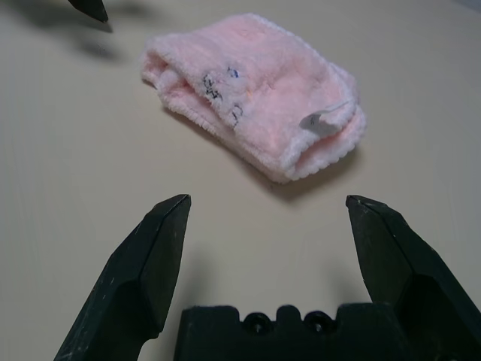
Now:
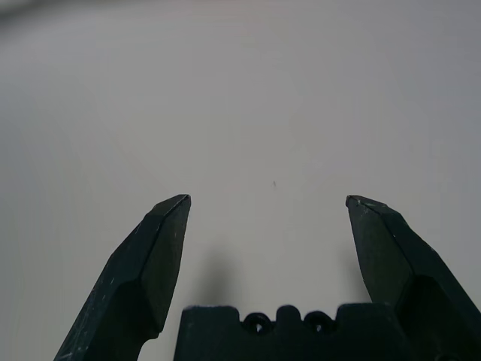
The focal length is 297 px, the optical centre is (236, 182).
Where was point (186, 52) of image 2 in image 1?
hidden
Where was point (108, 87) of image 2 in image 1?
[83, 68]
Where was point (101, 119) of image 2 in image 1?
[70, 98]
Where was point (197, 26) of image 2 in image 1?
[185, 25]
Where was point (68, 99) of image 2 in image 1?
[36, 73]
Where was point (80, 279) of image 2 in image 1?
[21, 265]
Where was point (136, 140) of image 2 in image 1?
[107, 124]
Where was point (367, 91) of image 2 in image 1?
hidden
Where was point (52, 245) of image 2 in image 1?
out of view
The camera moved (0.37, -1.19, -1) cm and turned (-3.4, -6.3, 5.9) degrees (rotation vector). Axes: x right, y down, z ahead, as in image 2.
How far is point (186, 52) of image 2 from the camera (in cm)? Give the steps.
Same point in image 1: hidden, so can't triangulate
Depth ≈ 28.6 cm
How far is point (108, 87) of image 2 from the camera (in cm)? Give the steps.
Same point in image 1: (83, 68)
Lens distortion: small
Without the rotation = (83, 68) rotated by (3.4, 6.3, -5.9) degrees = (108, 68)
Disparity in y = 68 - 87 = -19 px
Pixels from centre = 68 - 182 = -114 px
Depth = (focal length × move down - pixels from centre × move ahead) / disparity = (297 × (-1.19) - (-114) × (-1)) / (-19) = (-353.43 - 114) / (-19) = -467.43 / (-19) = 24.6 cm
